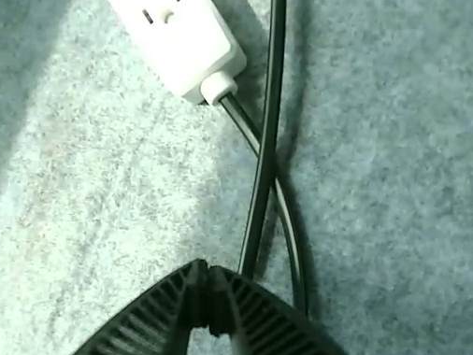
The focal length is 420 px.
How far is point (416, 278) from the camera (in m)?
0.13
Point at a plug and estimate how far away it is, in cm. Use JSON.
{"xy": [181, 36], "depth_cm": 14.5}
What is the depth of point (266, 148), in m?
0.14
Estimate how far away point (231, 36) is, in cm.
14.4
